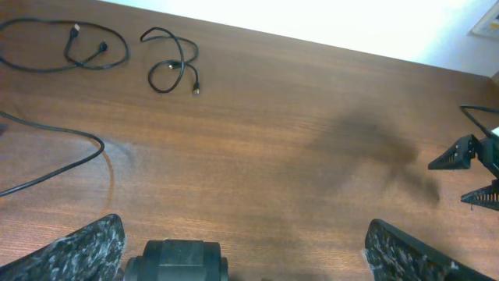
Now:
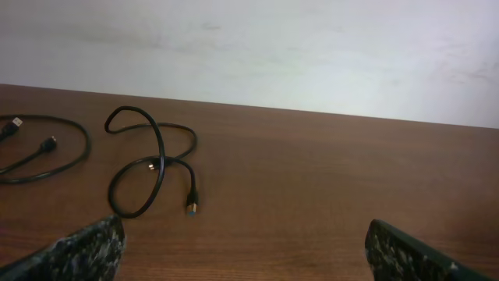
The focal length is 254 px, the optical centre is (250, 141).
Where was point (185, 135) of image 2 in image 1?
[191, 47]
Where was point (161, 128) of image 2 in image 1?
[172, 40]
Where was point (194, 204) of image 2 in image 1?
[198, 89]
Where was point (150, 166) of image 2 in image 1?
[170, 66]
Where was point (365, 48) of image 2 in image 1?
out of view
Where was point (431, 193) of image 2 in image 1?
[341, 99]
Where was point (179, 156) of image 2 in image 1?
[187, 61]
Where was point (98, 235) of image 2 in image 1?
on the gripper
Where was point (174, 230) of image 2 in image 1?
[187, 101]
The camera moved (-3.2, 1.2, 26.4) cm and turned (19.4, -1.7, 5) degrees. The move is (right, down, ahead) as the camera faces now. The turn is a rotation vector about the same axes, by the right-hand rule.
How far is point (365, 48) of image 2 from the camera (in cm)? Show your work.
Match in image 1: out of view, so can't triangulate
Depth ~ 57.2 cm
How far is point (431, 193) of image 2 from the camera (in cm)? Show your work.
Match in image 1: (341, 99)
Lens distortion: small
Corrected for the turn = (341, 99) rotated by (-19.4, 1.7, -5) degrees = (349, 177)
Shift in x = 349 - 431 = -82 px
Pixels from centre = 349 - 250 = 99 px
Depth = (focal length * move right - pixels from centre * move ahead) / shift = (254 * (-3.2) - 99 * 26.4) / (-82) = (-812.8 - 2613.6) / (-82) = -3426.4 / (-82) = 41.8 cm
